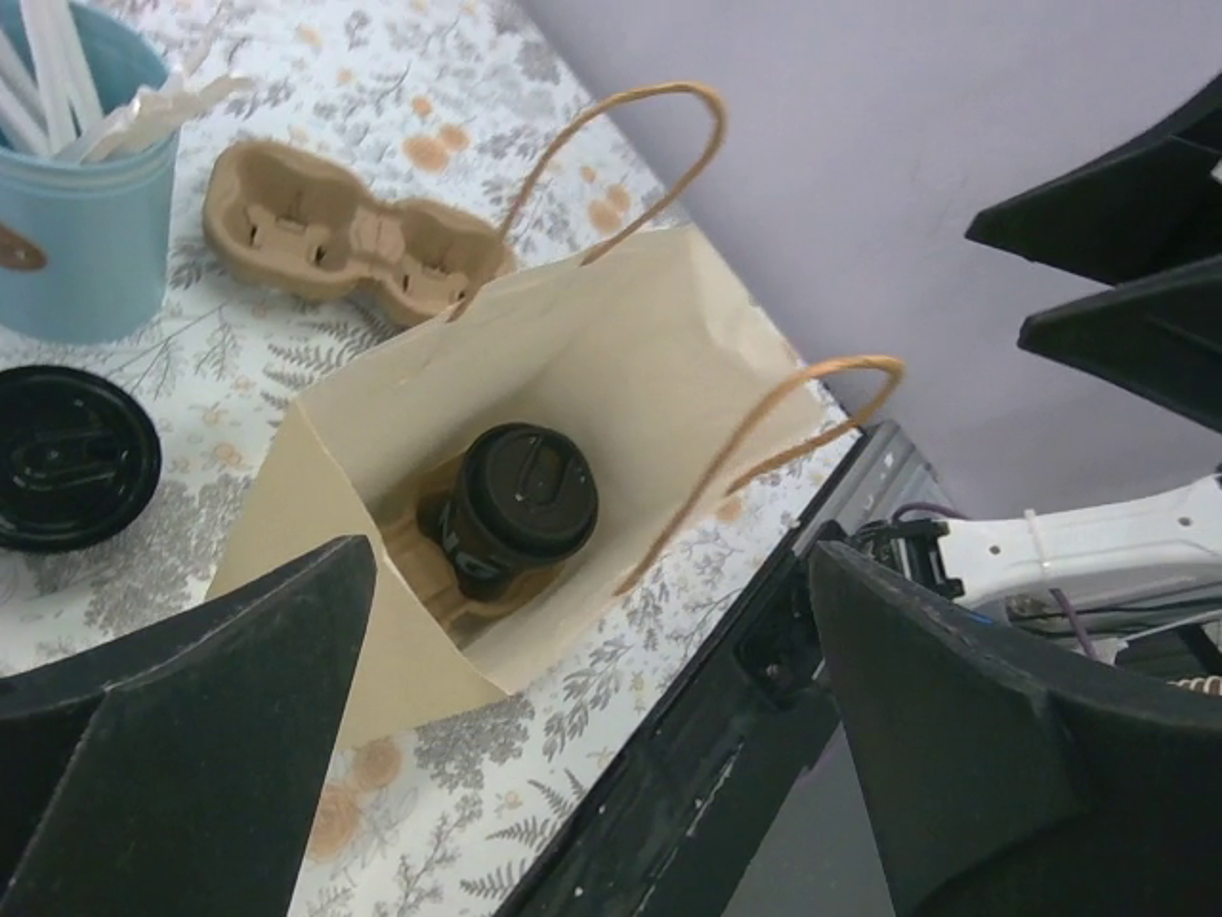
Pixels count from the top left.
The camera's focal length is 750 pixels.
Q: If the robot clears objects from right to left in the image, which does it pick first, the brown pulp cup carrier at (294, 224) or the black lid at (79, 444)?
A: The brown pulp cup carrier.
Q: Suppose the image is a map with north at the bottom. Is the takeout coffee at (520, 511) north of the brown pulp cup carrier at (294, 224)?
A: Yes.
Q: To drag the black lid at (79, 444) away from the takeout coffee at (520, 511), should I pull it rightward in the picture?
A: No.
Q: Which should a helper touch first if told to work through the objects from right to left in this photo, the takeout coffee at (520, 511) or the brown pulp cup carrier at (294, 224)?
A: The takeout coffee.
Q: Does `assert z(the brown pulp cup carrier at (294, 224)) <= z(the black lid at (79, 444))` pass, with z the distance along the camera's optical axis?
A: No.
